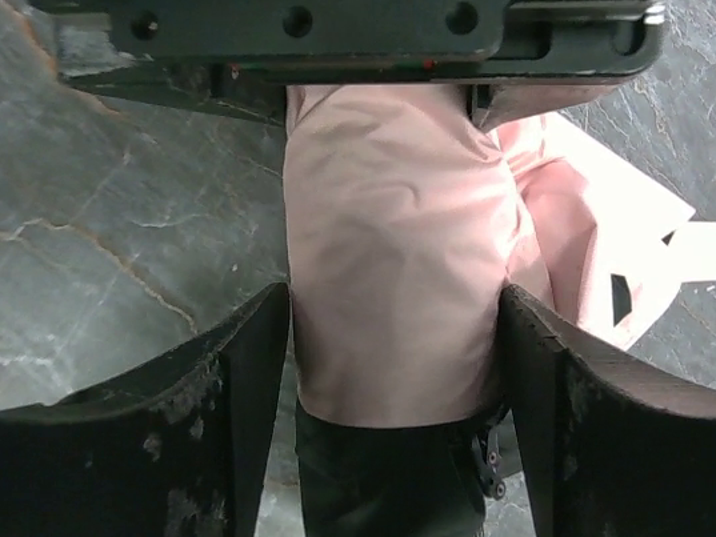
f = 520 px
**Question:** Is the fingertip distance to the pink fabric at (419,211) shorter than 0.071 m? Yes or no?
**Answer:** yes

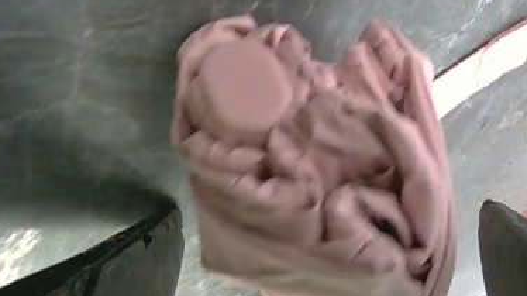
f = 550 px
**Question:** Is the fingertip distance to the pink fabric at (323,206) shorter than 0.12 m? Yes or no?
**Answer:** yes

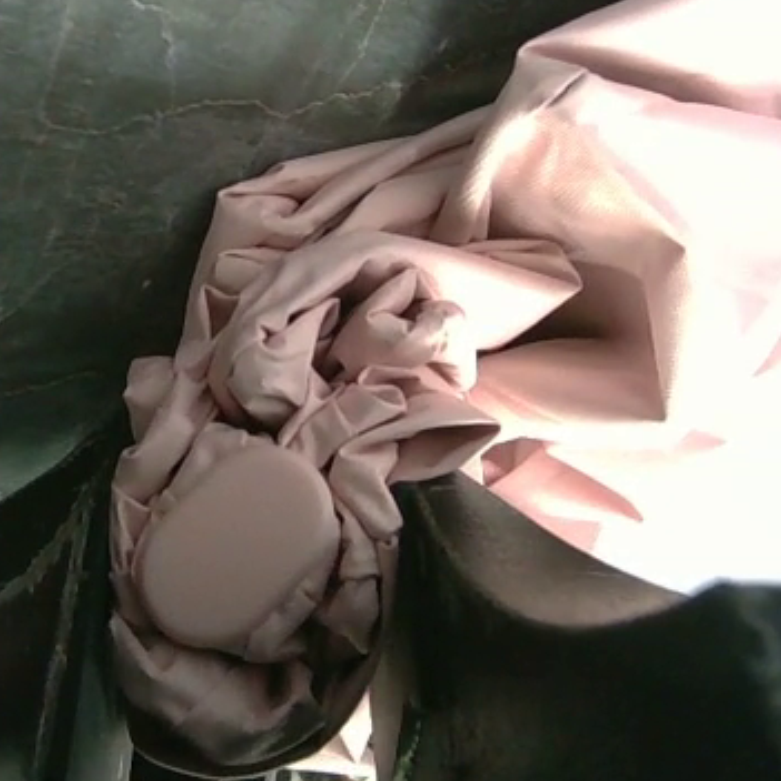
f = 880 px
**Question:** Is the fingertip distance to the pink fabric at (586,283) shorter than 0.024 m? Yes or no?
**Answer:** no

